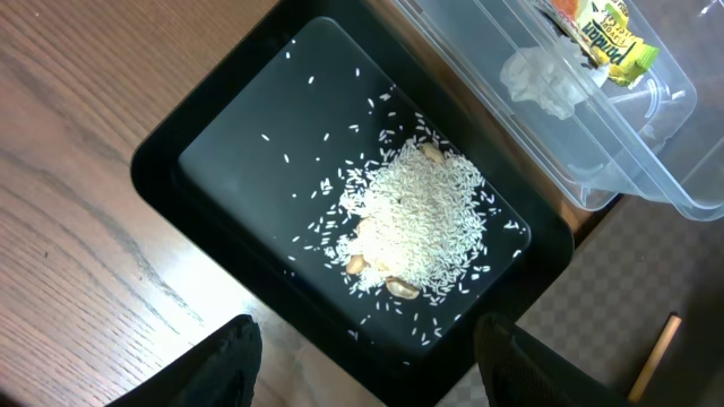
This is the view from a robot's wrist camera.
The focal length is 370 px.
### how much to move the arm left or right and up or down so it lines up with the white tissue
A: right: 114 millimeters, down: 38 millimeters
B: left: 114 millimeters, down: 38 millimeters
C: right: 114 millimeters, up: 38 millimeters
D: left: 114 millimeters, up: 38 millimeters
C: right: 114 millimeters, up: 38 millimeters

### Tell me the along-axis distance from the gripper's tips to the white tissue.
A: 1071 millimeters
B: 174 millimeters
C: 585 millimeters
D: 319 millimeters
B: 174 millimeters

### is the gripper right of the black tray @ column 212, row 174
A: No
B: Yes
B: Yes

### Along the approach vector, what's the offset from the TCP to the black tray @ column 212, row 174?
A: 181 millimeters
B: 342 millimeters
A: 181 millimeters

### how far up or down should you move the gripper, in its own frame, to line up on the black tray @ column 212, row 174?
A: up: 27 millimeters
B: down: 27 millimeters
B: down: 27 millimeters

